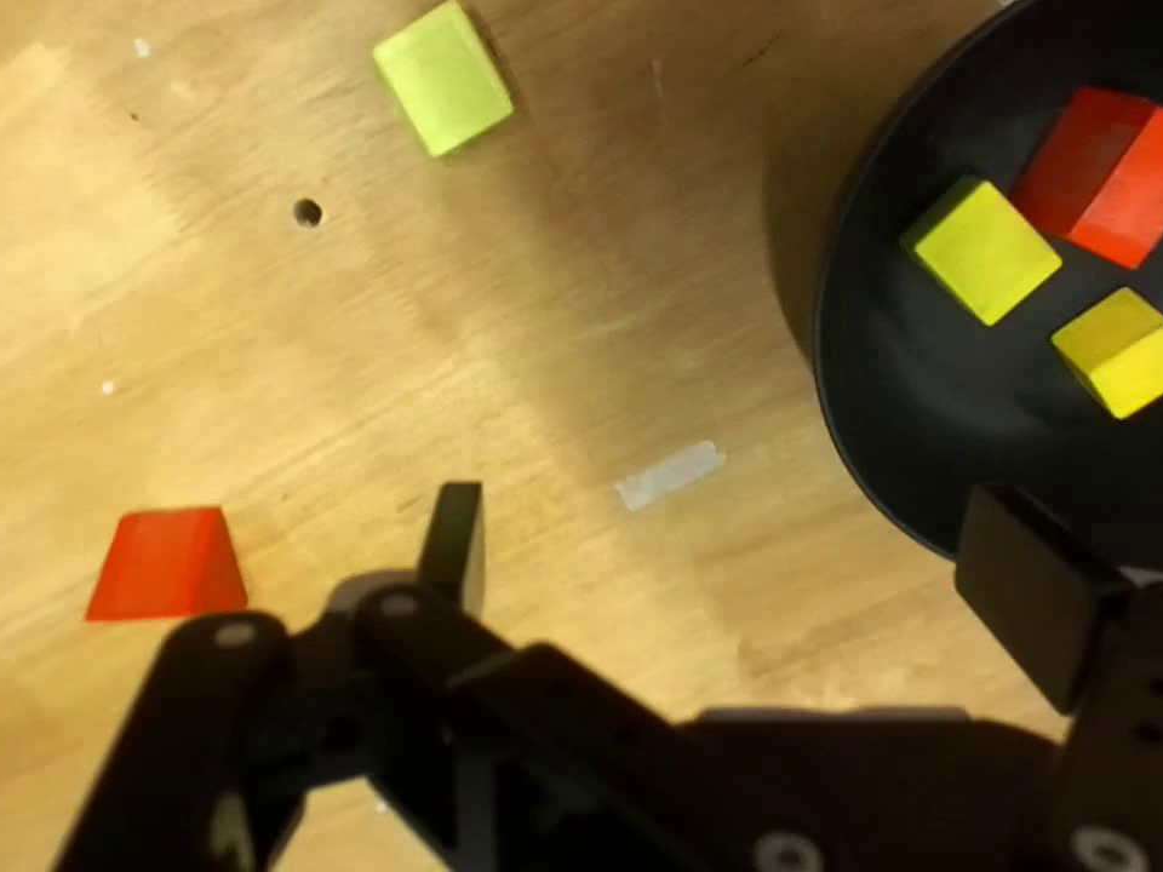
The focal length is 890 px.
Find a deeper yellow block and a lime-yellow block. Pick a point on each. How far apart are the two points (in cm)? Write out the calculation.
Deeper yellow block: pixel (1124, 357), depth ~ 28.0 cm
Lime-yellow block: pixel (985, 256), depth ~ 26.8 cm
Gap in the image plane ~ 5.7 cm
Depth gap = 28.0 - 26.8 = 1.2 cm
Straight-line distance = sqrt(gap in the image plane**2 + depth gap**2) = sqrt(5.7**2 + 1.2**2) = 5.8 cm
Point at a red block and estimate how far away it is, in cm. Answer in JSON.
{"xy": [1145, 189], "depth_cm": 24.9}
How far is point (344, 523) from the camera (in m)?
0.34
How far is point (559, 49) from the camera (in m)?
0.27
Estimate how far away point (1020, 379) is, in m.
0.30
